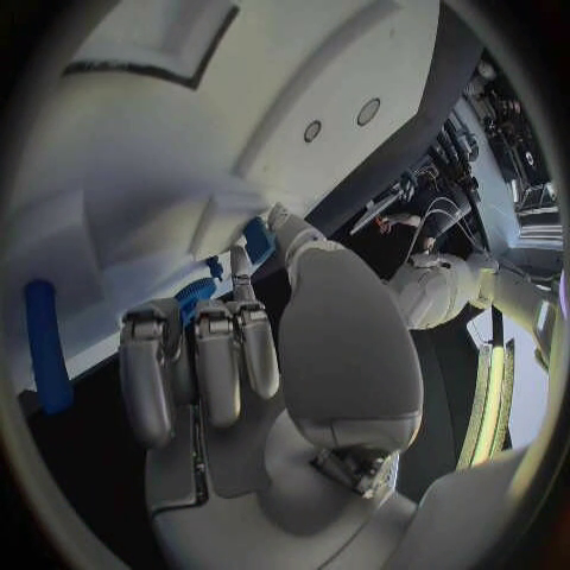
**Question:** Need the camera-distance difference: the spot at pixel (202, 270) minus the spot at pixel (165, 271). Measure in centimetres. No need to be exact. Answer in a sentence.
**Answer:** The camera's distance to the spot at pixel (202, 270) is greater than its distance to the spot at pixel (165, 271) by 5 cm.

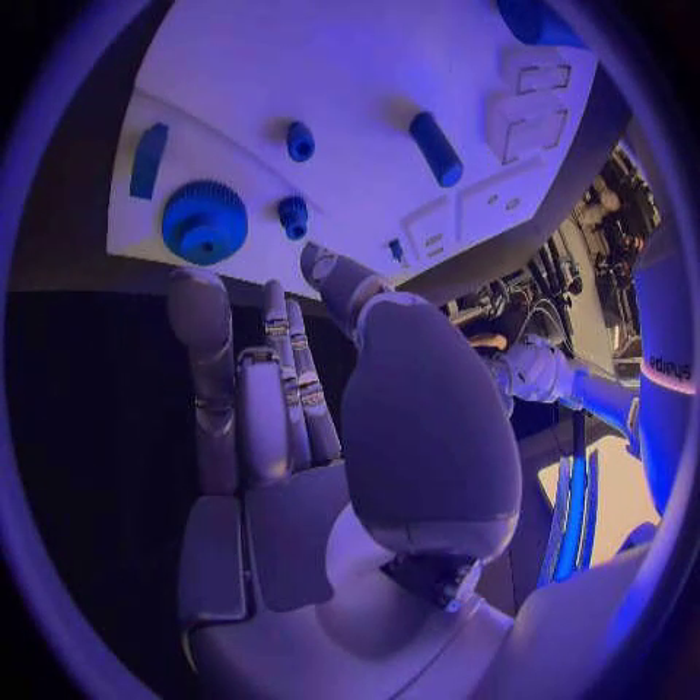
**Question:** Need the camera-distance difference: the spot at pixel (277, 225) minus the spot at pixel (355, 143). Measure in centimetres. No need to be exact. Answer in a sentence.
**Answer:** The camera's distance to the spot at pixel (277, 225) is greater than its distance to the spot at pixel (355, 143) by 5 cm.

